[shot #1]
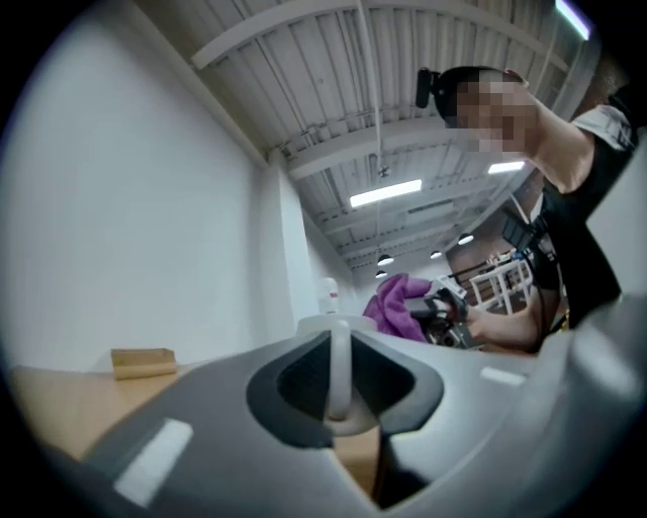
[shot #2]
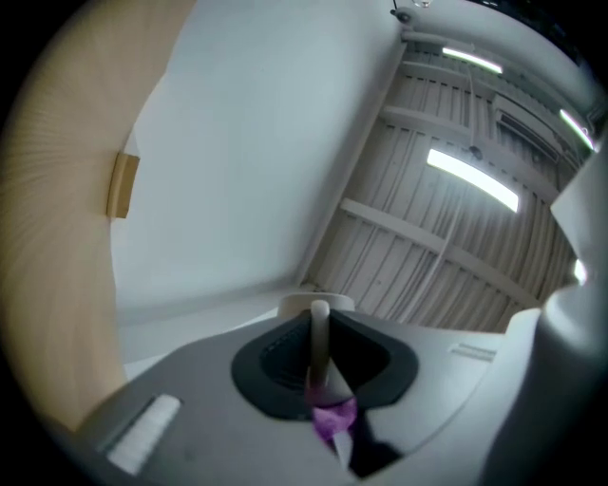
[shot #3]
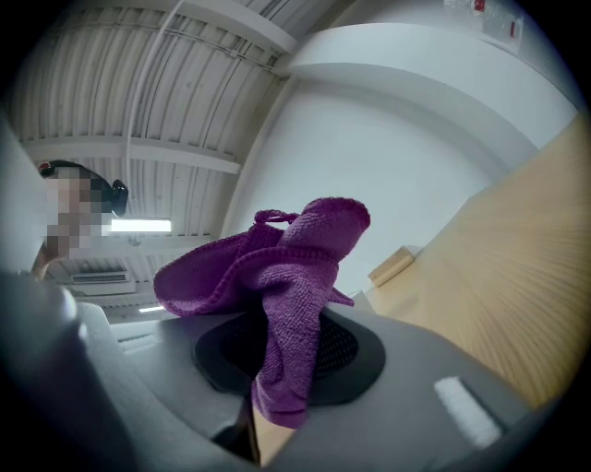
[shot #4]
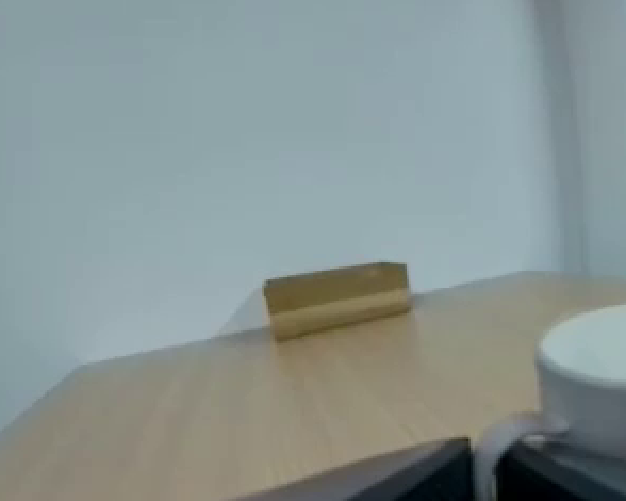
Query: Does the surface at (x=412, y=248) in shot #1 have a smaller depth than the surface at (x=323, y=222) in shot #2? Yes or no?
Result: no
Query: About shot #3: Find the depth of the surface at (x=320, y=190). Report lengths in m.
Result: about 0.96 m
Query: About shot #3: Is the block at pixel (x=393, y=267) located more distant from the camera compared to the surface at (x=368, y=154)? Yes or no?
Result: no
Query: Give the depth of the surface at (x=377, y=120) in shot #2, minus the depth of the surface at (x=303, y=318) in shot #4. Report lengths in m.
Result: 1.09 m
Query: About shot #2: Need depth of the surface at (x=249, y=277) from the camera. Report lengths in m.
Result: about 1.16 m
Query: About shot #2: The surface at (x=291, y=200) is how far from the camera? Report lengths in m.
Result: about 1.18 m
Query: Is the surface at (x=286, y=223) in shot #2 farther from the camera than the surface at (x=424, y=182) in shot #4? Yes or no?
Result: yes
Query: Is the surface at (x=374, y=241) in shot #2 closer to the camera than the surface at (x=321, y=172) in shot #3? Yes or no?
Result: no
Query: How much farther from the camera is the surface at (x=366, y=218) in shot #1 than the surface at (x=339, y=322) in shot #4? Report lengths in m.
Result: 2.74 m
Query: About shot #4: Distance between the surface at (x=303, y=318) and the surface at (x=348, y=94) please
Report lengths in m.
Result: about 0.42 m
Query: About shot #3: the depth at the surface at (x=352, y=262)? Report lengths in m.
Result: about 0.82 m
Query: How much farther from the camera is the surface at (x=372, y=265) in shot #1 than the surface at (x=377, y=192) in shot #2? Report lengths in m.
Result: 3.40 m
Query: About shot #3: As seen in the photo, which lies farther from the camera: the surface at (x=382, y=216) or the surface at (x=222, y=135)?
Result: the surface at (x=222, y=135)
